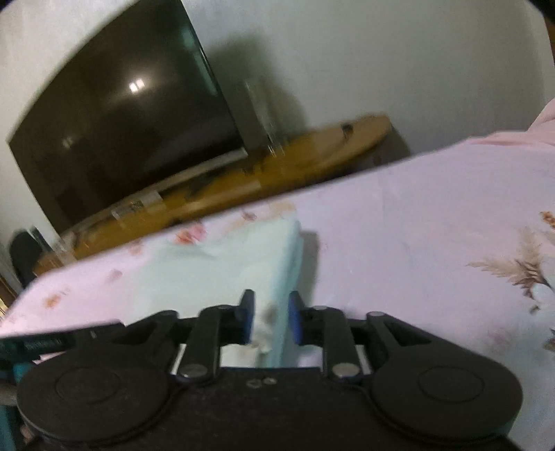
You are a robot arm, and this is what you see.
(1) Looking at this photo, what's the depth of pixel <67, 319> in meters?
Solution: 0.323 m
(2) Compare pixel <252, 81> with pixel <182, 82>: which one is closer to the camera?
Solution: pixel <182, 82>
(3) How far does the camera sit from the large dark television @ <128, 128> in meters?
Solution: 0.746 m
(4) Please report the distance between the lens and pixel <479, 170>. Use meters.
Solution: 0.254 m
